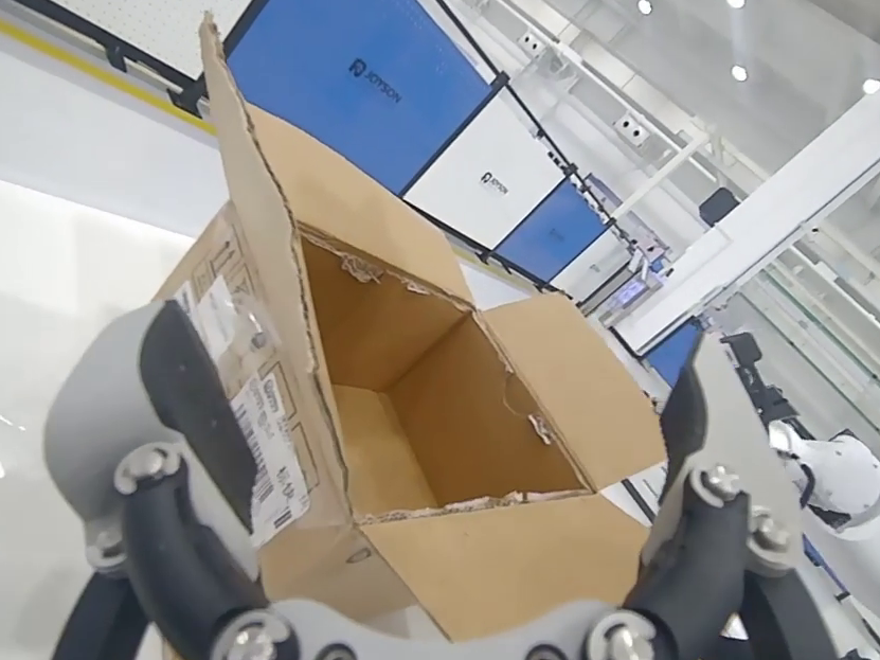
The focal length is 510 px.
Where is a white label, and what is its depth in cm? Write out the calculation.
Location: (282, 489)
Endpoints: (258, 377), (282, 528)
Apparent span = sqrt((282 - 258)^2 + (528 - 377)^2) = 153 px
Physical span ≈ 7.8 cm
Depth = focal length * physical span / apparent span = 510 * 7.8 / 153 = 26.0 cm
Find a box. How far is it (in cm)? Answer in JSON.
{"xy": [436, 447], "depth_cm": 55.8}
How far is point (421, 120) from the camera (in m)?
3.176
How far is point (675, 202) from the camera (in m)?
7.454
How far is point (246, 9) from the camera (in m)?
2.179
